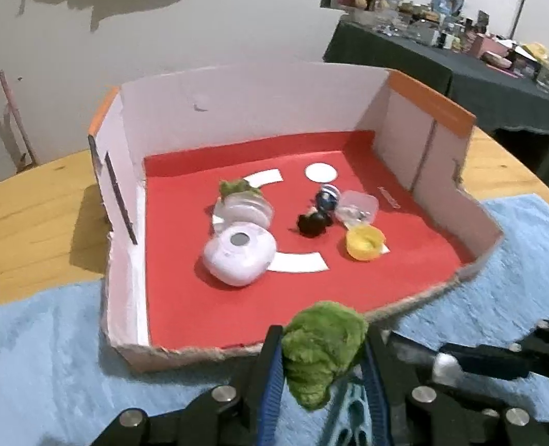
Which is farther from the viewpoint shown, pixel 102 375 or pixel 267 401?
pixel 102 375

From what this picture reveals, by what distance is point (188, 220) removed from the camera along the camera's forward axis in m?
0.270

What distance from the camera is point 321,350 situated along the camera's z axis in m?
0.097

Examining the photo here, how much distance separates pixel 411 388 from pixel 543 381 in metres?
0.203

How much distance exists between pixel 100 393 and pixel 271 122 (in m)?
0.281

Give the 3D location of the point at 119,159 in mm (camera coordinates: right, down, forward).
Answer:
(-128, -54, 235)

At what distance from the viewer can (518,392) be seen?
0.501 ft

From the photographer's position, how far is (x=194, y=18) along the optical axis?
982 millimetres

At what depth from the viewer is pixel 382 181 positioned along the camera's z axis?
0.319 meters

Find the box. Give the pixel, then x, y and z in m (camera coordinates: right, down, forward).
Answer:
[431, 290], at (0.091, 0.038, 0.165)

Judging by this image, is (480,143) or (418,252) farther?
(480,143)

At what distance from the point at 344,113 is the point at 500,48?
142.5 centimetres

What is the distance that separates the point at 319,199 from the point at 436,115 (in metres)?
0.133

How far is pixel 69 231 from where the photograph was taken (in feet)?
0.882

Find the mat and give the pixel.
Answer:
(65,361)

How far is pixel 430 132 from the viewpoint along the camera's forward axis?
263 mm

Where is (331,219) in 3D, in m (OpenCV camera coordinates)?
(0.047, -0.003, 0.256)

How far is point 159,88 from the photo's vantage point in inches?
10.05

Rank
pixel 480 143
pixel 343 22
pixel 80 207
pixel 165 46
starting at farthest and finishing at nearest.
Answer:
pixel 343 22 → pixel 165 46 → pixel 480 143 → pixel 80 207
